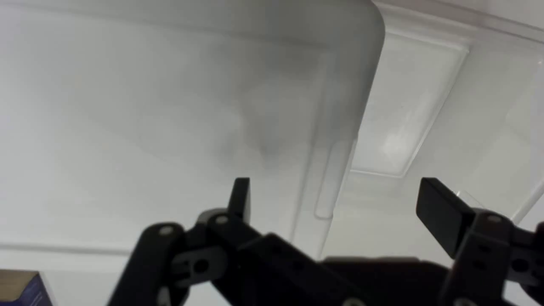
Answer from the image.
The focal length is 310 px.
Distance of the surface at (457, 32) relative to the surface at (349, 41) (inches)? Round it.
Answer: 7 in or so.
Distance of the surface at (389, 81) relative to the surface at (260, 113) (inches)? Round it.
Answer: 7 in or so.
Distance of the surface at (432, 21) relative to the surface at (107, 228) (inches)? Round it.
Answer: 12 in or so.
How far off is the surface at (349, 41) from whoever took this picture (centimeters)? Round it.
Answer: 15 cm, roughly.
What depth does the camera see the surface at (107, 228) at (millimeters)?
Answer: Its depth is about 203 mm.
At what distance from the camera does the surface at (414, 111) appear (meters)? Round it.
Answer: I'd estimate 0.31 m.
